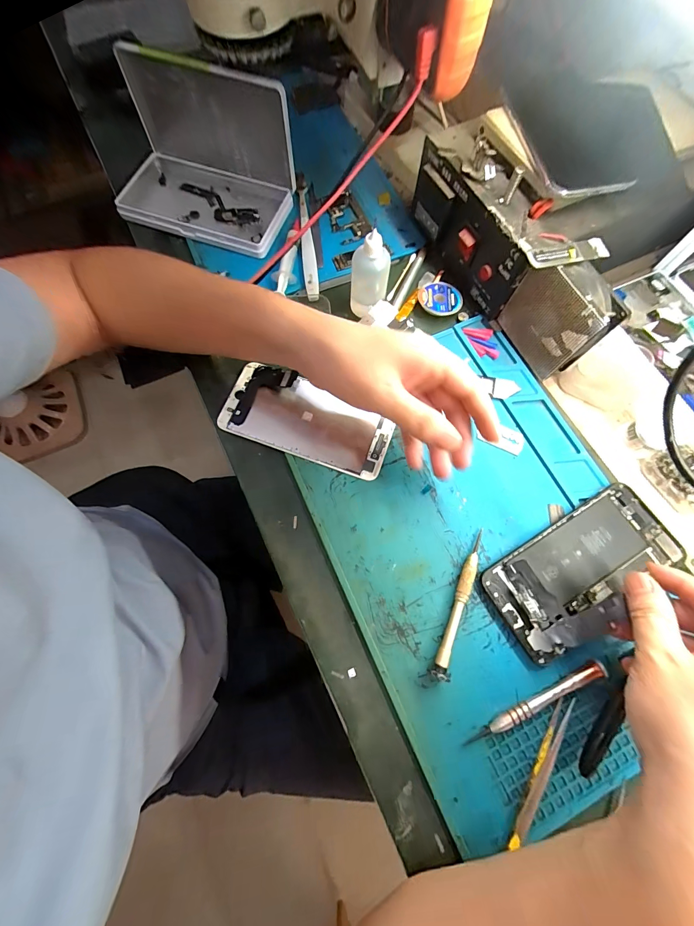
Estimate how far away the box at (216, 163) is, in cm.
36.4
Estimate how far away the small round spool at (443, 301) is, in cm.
35.5
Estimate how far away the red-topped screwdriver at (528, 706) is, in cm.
24.5
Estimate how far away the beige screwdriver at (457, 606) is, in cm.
26.5
